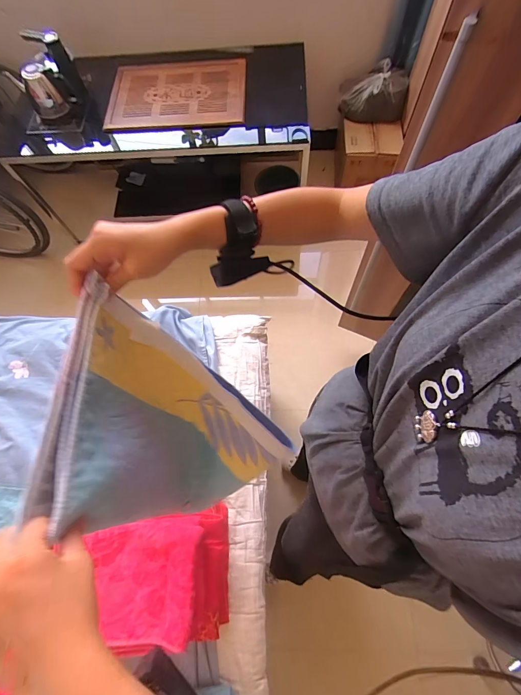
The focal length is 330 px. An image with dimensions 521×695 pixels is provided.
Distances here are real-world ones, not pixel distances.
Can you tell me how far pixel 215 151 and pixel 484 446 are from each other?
1350mm

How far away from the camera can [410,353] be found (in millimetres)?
276

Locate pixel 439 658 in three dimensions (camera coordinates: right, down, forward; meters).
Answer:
(0.561, 0.978, 1.040)

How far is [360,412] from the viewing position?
1.393ft

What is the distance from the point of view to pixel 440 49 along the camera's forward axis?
1.559 ft

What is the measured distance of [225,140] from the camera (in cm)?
204.0

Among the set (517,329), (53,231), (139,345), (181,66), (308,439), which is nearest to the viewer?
(517,329)

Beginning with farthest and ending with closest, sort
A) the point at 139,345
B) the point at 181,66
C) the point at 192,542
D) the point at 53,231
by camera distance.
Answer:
the point at 53,231
the point at 181,66
the point at 192,542
the point at 139,345

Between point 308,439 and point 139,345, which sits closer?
point 139,345

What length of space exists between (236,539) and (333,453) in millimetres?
499

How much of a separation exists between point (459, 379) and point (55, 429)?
324mm

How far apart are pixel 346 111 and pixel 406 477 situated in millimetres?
1628

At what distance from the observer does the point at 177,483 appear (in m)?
0.458

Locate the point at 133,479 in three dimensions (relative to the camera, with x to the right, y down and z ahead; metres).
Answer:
(-0.137, 0.143, 0.359)

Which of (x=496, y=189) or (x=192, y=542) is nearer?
(x=496, y=189)

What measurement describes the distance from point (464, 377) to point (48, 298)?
223.8cm

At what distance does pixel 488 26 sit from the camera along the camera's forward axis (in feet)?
1.391

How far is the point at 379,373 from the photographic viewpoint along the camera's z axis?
0.343 meters

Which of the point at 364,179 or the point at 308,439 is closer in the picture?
the point at 308,439

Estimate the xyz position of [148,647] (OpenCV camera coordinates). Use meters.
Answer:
(-0.200, 0.536, 0.595)

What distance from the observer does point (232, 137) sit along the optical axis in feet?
6.749

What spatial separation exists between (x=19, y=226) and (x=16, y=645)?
77.21 inches

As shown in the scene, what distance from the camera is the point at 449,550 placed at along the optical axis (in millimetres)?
216
